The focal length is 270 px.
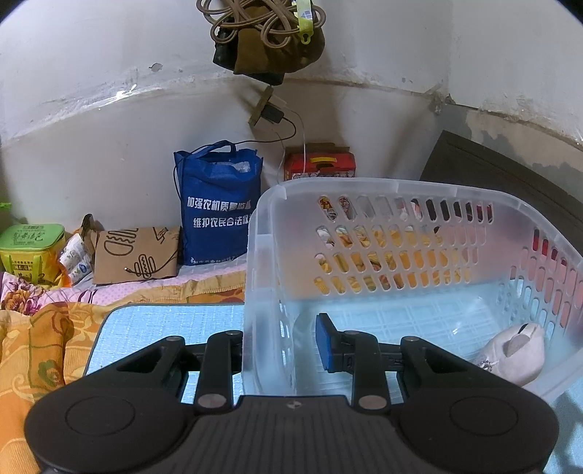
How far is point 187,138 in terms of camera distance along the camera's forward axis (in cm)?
72.7

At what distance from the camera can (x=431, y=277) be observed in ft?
0.81

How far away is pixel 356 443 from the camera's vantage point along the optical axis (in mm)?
47

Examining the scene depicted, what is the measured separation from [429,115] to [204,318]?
1.20 meters

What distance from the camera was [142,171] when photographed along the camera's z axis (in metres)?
0.73

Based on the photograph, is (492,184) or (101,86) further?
(492,184)

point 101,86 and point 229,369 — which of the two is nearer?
point 229,369

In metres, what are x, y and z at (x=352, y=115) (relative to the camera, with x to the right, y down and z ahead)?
(0.225, -0.522, 0.873)

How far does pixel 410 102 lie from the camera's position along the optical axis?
899mm

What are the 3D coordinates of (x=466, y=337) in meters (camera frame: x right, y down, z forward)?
(0.175, 0.077, 0.220)

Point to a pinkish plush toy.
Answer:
[510,353]

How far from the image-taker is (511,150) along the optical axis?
2.353 ft

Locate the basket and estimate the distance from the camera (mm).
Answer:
(401, 189), 200 mm

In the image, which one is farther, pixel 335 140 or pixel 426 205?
pixel 335 140

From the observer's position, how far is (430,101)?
0.92m

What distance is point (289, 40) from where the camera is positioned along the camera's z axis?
0.45 m

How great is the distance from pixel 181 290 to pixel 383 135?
36.12 inches

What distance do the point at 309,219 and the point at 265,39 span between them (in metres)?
0.51

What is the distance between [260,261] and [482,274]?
0.832 ft
